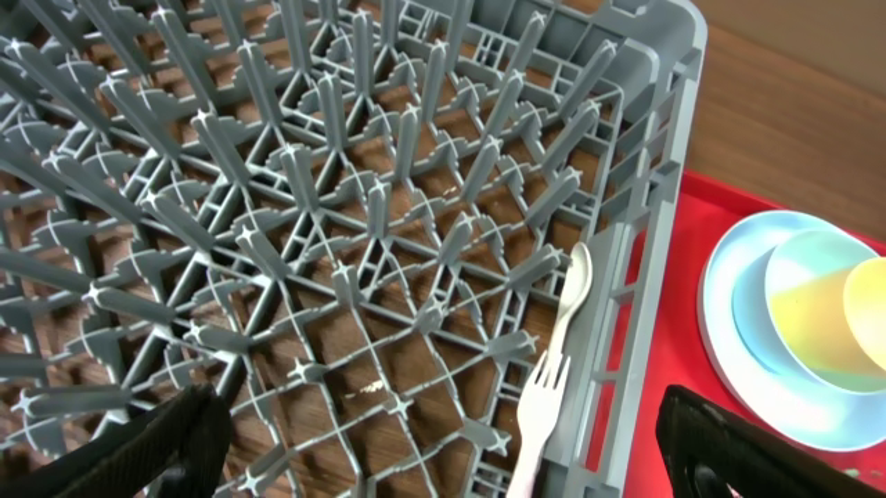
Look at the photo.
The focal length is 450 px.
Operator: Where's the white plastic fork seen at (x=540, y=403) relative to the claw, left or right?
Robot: right
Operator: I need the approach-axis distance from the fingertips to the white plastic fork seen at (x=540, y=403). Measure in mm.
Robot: 136
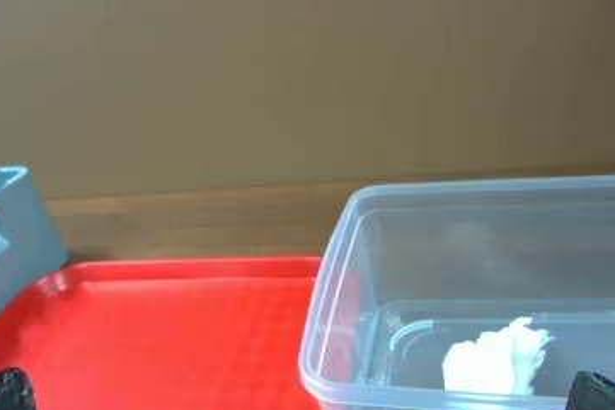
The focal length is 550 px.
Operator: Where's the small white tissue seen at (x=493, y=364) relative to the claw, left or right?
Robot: right
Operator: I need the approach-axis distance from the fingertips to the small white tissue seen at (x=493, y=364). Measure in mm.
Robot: 153
